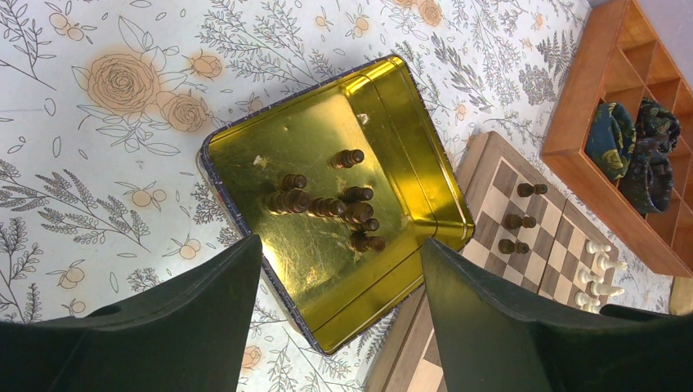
In this wrist-cam shot, is the board @ (494, 169) on the left or the right side of the fingers? Reply in plain English.
right

can u tell if the floral cloth @ (610, 146) is left or right of gripper
Reply in plain English.
right

Tell me how much farther the gripper must advance to line up with the gold tray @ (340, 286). [millimetres] Reply in plain English.
53 mm from the fingertips.

